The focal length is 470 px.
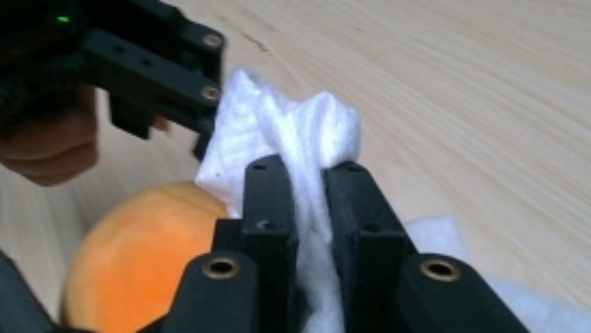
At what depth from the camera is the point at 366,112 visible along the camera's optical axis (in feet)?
1.071

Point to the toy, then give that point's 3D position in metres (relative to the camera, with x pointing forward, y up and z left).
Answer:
(145, 256), at (0.107, -0.021, 0.035)

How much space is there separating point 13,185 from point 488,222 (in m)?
0.293

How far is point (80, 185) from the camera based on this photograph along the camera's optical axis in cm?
29.4

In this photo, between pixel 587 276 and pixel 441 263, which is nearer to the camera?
pixel 441 263

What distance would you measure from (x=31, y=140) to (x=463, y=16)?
1.211 feet

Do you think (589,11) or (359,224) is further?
(589,11)

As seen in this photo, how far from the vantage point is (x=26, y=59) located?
5.60 inches

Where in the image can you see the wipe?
[306, 168]

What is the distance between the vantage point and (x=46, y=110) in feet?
0.522

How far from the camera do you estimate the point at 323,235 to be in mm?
92

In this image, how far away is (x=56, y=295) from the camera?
234mm

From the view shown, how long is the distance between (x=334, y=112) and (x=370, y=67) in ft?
0.839

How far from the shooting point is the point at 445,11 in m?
0.422

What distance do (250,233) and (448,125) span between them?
0.260 m

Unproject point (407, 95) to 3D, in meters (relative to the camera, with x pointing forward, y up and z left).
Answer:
(0.336, 0.050, -0.078)

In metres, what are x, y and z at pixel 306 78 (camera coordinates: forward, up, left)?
(0.361, 0.068, -0.008)

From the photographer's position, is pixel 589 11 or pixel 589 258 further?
pixel 589 11

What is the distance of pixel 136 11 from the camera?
15.7 cm
